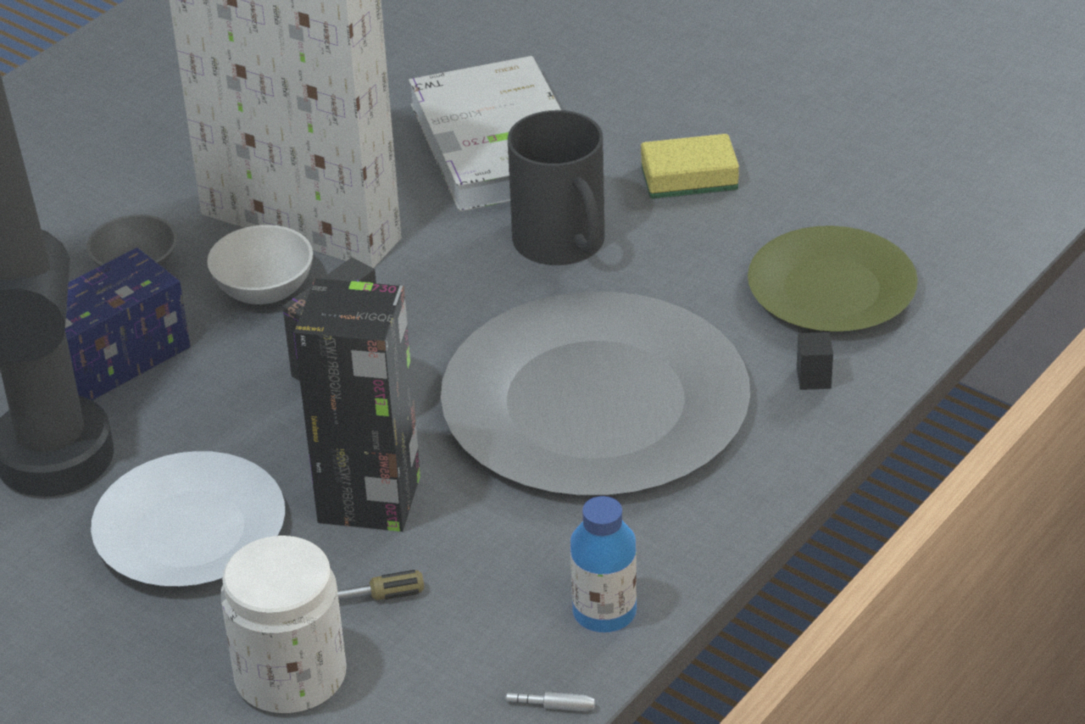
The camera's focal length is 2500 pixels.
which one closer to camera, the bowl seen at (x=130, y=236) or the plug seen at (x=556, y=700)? The plug.
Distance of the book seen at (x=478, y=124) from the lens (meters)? 2.43 m.
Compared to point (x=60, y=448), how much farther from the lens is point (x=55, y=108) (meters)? 0.44 m.
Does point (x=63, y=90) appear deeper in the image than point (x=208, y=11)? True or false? True.
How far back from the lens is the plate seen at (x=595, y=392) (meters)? 2.16 m.
